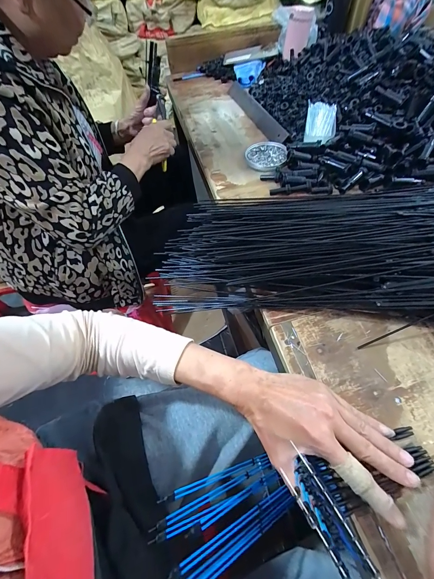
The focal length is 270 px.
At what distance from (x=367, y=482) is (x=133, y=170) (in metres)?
0.626

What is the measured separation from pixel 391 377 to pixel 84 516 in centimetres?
34.4

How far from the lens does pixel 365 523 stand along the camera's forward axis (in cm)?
24.8

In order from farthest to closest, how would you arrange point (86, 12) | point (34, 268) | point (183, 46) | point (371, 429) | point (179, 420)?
1. point (183, 46)
2. point (34, 268)
3. point (86, 12)
4. point (179, 420)
5. point (371, 429)

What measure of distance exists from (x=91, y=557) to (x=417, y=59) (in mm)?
915

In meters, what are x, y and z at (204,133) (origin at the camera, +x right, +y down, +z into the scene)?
(-0.029, -0.378, 0.644)

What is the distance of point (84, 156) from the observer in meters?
0.534

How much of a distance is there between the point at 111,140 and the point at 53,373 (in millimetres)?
701

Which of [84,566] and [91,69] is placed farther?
[91,69]

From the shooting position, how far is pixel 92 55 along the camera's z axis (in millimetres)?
1479

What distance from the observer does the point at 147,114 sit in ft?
2.215

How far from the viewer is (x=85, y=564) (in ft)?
0.678

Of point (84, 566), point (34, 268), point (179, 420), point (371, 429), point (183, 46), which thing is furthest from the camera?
point (183, 46)

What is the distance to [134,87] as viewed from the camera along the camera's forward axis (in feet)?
5.995

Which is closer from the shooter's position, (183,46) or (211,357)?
(211,357)

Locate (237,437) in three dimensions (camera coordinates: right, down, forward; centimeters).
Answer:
(2.8, 19.9, 35.7)

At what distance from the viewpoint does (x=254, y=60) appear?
779 mm

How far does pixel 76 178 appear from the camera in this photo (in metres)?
0.483

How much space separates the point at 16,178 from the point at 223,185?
35.1 cm

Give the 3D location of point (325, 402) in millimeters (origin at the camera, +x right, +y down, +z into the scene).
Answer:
(111, 116, 273)

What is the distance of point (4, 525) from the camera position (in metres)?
0.175

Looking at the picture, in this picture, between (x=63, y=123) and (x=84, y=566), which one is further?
(x=63, y=123)

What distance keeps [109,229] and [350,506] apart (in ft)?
1.836
